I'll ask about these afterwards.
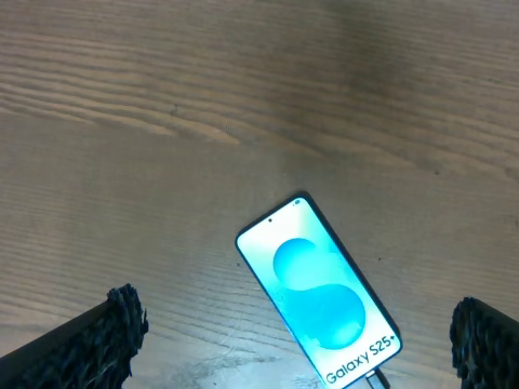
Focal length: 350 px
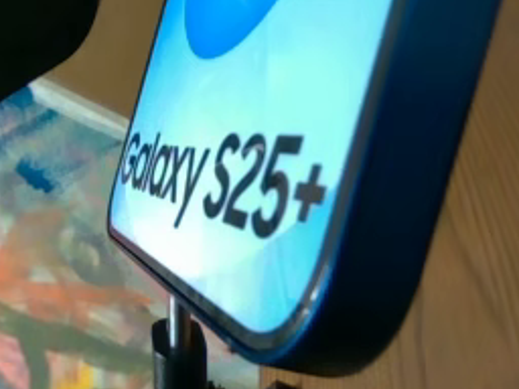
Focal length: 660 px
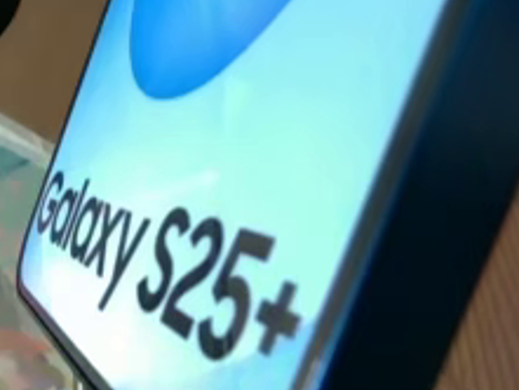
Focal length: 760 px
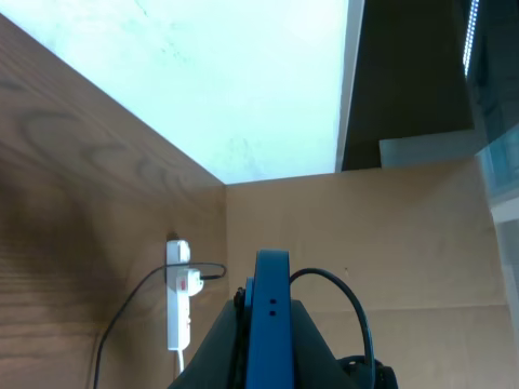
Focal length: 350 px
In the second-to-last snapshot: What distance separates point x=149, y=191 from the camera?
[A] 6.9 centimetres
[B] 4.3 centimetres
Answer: [A] 6.9 centimetres
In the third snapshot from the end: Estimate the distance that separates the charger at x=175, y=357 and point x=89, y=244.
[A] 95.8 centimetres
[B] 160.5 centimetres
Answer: [A] 95.8 centimetres
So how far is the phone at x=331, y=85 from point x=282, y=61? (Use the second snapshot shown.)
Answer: 1.1 centimetres
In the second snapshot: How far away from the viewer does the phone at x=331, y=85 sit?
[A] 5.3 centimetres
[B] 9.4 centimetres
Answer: [A] 5.3 centimetres
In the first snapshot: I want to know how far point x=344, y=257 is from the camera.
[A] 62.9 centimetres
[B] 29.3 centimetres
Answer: [B] 29.3 centimetres
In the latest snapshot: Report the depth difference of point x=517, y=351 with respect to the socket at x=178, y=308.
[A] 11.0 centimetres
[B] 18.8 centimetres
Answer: [B] 18.8 centimetres
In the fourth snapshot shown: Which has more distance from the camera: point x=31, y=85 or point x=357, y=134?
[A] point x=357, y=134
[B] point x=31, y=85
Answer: [A] point x=357, y=134
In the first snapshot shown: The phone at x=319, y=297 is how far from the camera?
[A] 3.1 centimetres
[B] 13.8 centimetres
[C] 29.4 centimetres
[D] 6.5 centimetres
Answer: [C] 29.4 centimetres
